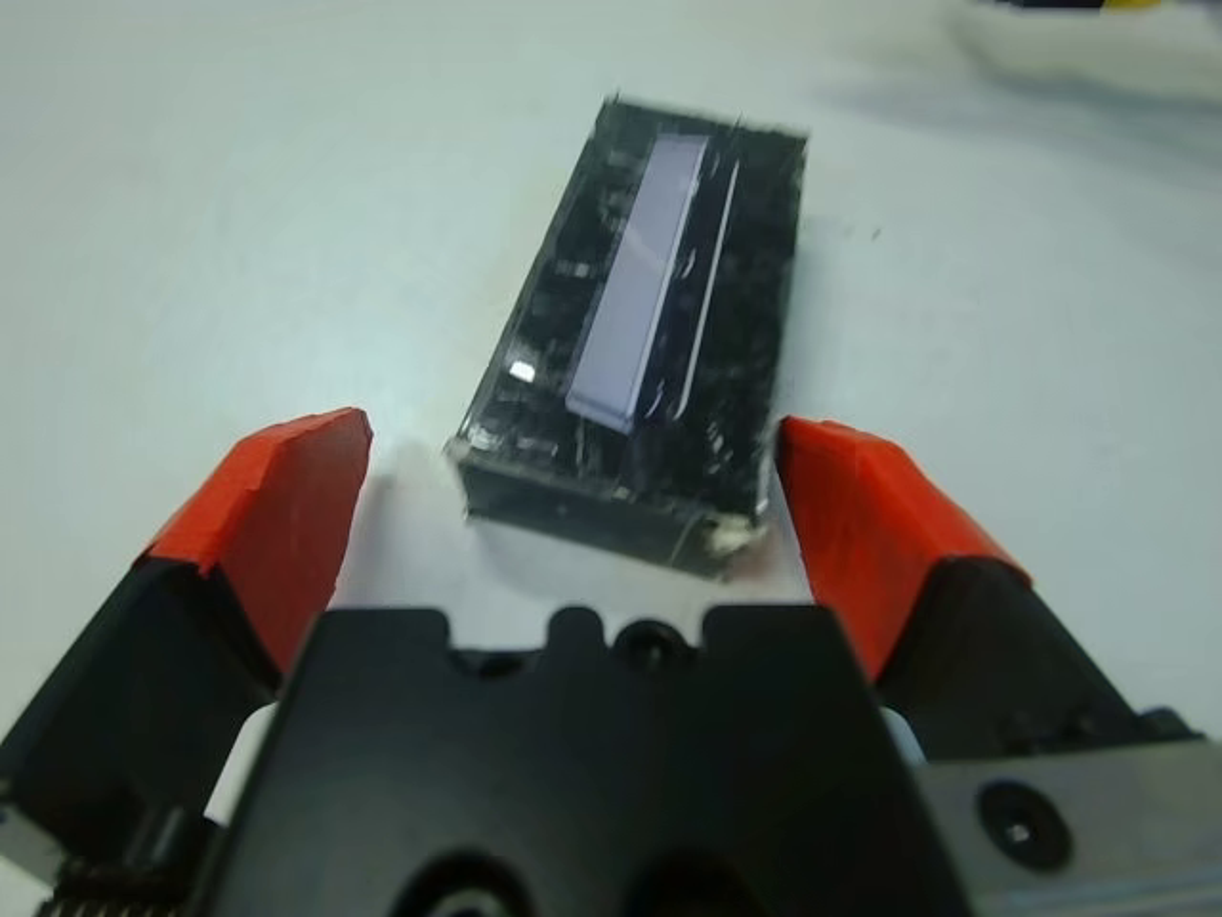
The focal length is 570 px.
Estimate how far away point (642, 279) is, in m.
0.120
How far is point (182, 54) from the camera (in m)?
0.222
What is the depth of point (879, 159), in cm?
18.3
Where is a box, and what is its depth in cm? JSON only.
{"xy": [617, 428], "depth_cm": 10.2}
